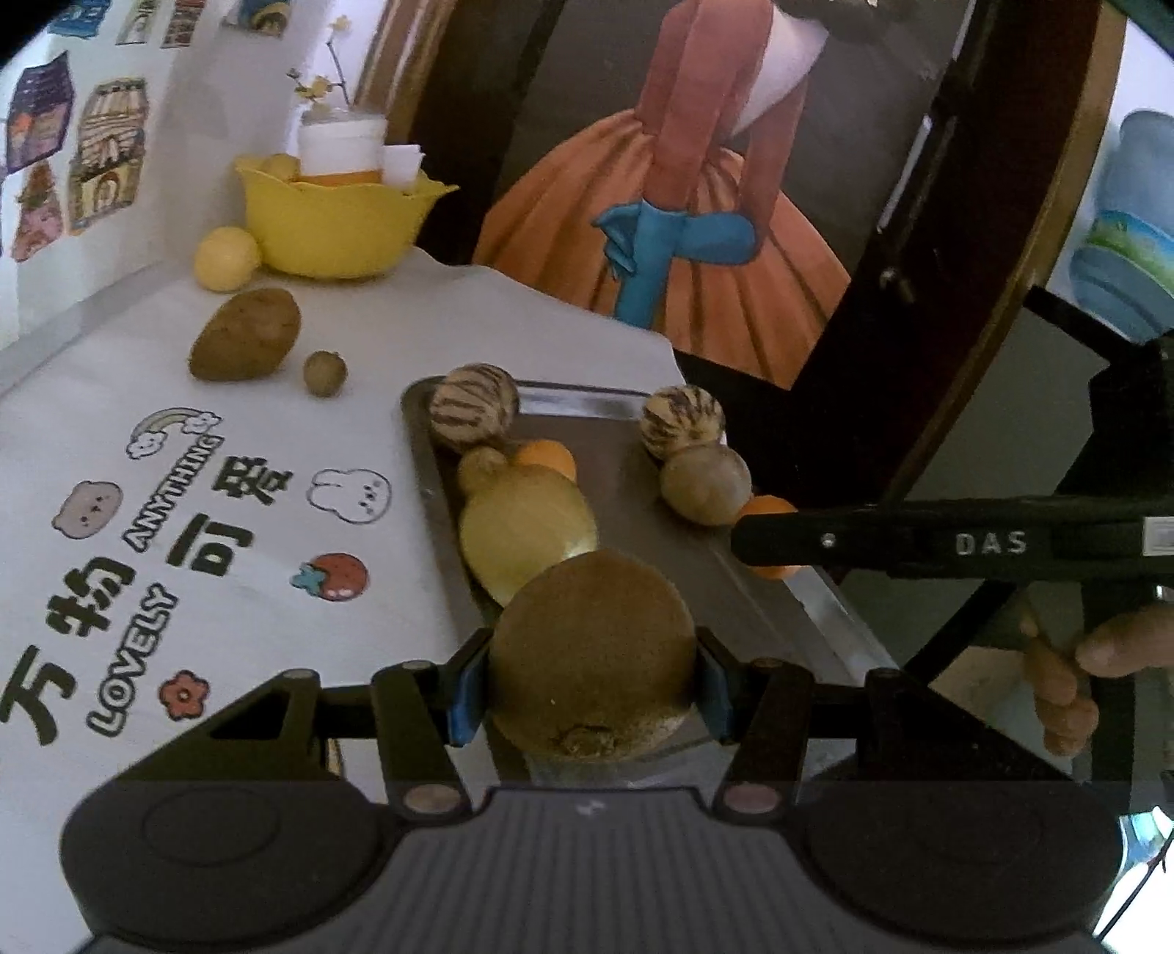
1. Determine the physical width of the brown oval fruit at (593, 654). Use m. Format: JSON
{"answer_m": 0.049}
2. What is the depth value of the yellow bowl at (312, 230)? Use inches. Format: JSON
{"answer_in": 14.4}
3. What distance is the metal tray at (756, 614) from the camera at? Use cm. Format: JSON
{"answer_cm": 26.7}
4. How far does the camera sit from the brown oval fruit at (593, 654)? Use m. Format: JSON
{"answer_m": 0.116}
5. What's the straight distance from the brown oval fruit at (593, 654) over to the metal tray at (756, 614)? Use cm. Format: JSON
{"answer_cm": 17.5}
